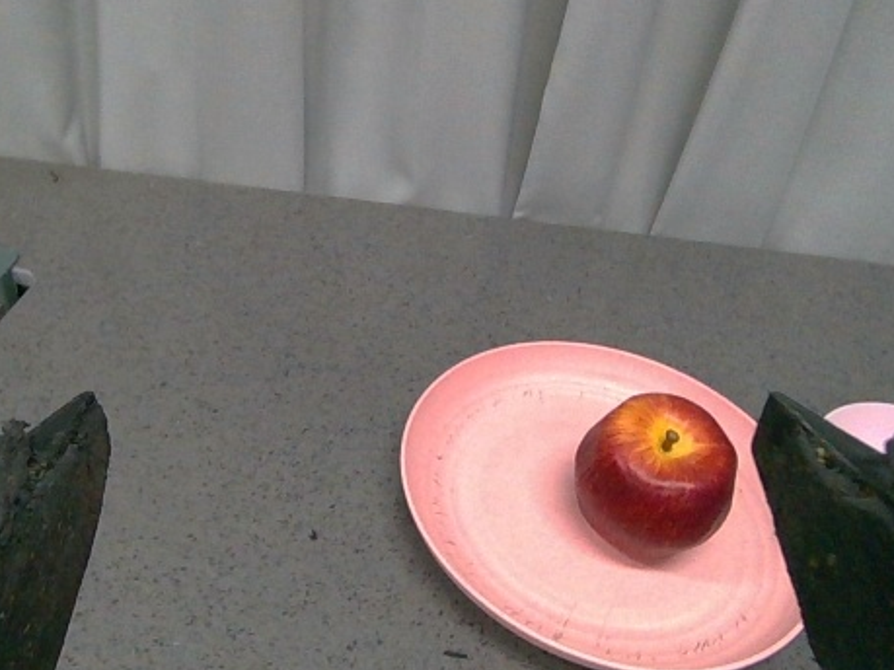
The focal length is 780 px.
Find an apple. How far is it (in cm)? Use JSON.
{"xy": [657, 460], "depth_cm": 38.1}
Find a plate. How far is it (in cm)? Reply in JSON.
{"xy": [493, 431], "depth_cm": 48.7}
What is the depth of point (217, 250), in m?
0.658
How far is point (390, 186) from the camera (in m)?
0.739
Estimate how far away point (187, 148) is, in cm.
74.9
